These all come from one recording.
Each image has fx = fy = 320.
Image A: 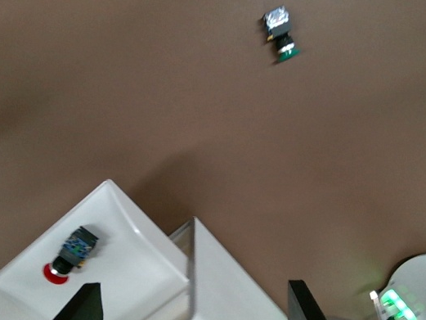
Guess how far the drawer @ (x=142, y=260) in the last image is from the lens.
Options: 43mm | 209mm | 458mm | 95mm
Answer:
458mm
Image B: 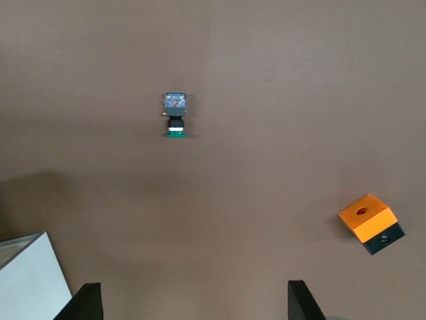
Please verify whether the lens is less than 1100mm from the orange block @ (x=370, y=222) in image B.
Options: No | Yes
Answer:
Yes
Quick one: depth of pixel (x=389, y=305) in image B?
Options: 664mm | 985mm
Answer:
664mm
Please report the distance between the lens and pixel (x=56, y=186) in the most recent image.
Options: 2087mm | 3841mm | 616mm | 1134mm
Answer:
616mm
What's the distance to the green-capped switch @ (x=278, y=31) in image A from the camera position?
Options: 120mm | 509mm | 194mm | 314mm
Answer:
509mm
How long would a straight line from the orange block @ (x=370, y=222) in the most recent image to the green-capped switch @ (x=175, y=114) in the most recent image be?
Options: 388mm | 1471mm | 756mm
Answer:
388mm
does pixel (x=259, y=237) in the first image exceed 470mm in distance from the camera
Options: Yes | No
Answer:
Yes
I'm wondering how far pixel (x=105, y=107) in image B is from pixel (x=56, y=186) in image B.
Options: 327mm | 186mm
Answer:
186mm
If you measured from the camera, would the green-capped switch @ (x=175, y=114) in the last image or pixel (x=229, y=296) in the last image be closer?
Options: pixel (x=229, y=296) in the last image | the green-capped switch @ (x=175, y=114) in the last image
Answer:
the green-capped switch @ (x=175, y=114) in the last image
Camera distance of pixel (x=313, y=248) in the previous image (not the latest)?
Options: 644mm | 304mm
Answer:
644mm
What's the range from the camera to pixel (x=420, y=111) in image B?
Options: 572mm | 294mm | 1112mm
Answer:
572mm
